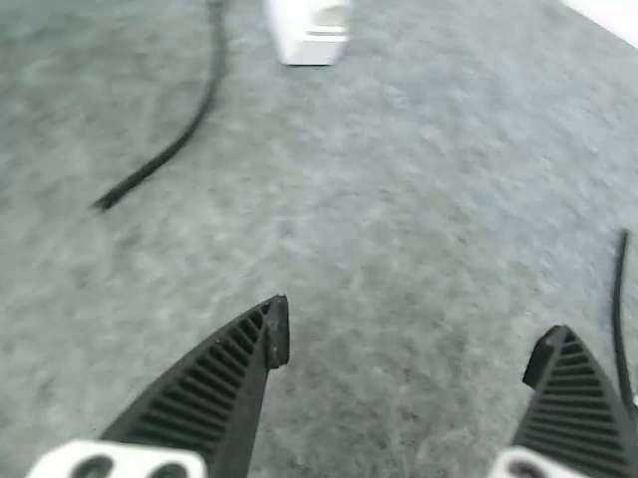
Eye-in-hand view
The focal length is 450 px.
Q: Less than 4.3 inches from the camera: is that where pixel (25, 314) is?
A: No.
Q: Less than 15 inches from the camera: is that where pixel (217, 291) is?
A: Yes.
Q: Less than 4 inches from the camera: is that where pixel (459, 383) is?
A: No.
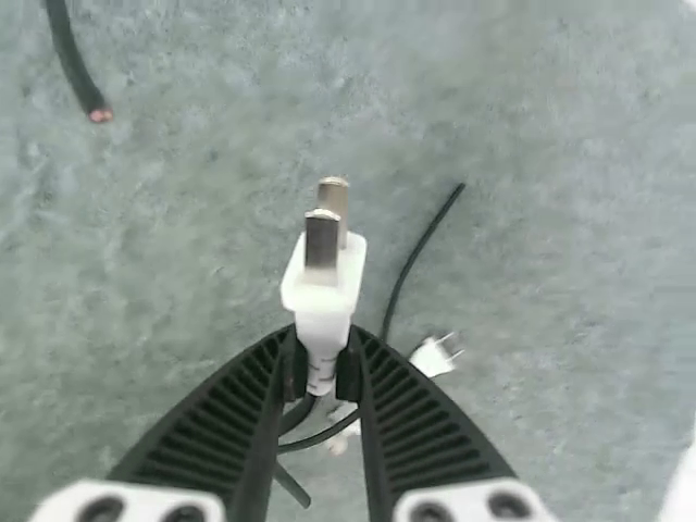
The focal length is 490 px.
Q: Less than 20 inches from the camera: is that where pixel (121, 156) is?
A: Yes.
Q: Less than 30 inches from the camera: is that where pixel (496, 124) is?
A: Yes.
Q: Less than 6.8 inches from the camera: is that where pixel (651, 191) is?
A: No.
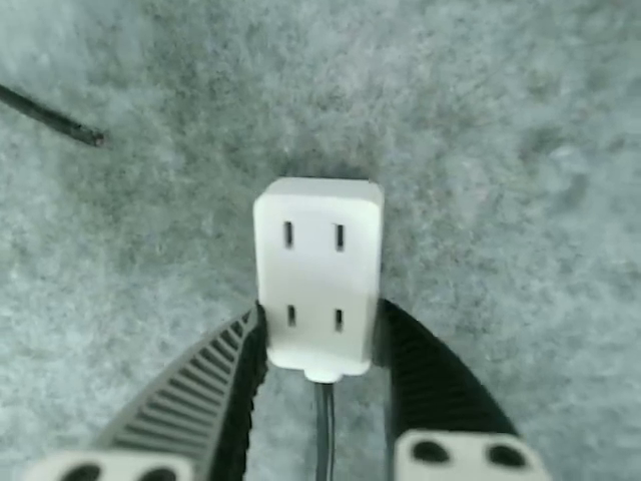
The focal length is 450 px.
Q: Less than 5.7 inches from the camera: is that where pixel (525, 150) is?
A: Yes.
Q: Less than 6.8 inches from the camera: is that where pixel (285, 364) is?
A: Yes.
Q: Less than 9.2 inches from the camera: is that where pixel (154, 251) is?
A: Yes.
